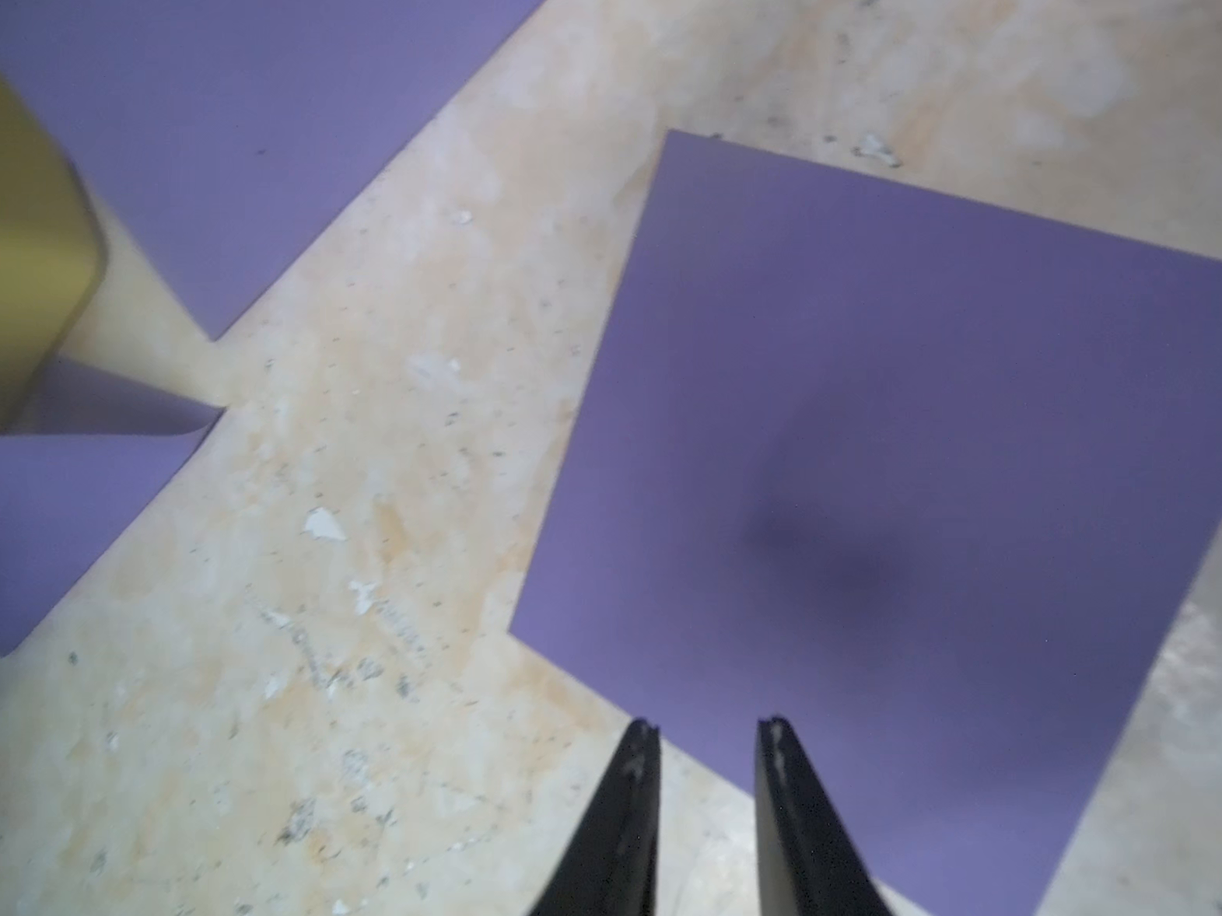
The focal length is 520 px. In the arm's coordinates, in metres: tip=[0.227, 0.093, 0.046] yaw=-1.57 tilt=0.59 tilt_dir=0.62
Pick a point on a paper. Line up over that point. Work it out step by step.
Paper: pixel (925, 411)
Spot straight below the gripper: (754, 662)
Offset right in the image ≈ 0.040 m
Offset up in the image ≈ 0.060 m
Image right, in the arm's axes = (cos(yaw), sin(yaw)) = (cos(-1.57), sin(-1.57)) = (0.001, -1.000)
Image up, in the arm's axes = (-sin(yaw), cos(yaw)) = (1.000, 0.001)
Move = offset right * image right + offset up * image up = 0.040 * (0.001, -1.000) + 0.060 * (1.000, 0.001) = (0.060, -0.040) m
Goal = tip + move = (0.227, 0.093) + (0.060, -0.040) = (0.287, 0.053) m
Length of the move = sqrt(0.060^2 + (-0.040)^2) = 0.072 m
Lined up to begin with (within 0.02 m)? 0.072 >= 0.02, so no
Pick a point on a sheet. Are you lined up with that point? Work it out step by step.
Sheet: pixel (69, 483)
Spot straight below the gripper: (754, 662)
Offset right in the image ≈ -0.268 m
Offset up in the image ≈ 0.038 m
Image right, in the arm's axes = (cos(yaw), sin(yaw)) = (cos(-1.57), sin(-1.57)) = (0.001, -1.000)
Image up, in the arm's axes = (-sin(yaw), cos(yaw)) = (1.000, 0.001)
Move = offset right * image right + offset up * image up = -0.268 * (0.001, -1.000) + 0.038 * (1.000, 0.001) = (0.038, 0.268) m
Goal = tip + move = (0.227, 0.093) + (0.038, 0.268) = (0.265, 0.361) m
Length of the move = sqrt(0.038^2 + 0.268^2) = 0.271 m
Lined up (within 0.02 m)? 0.271 >= 0.02, so no
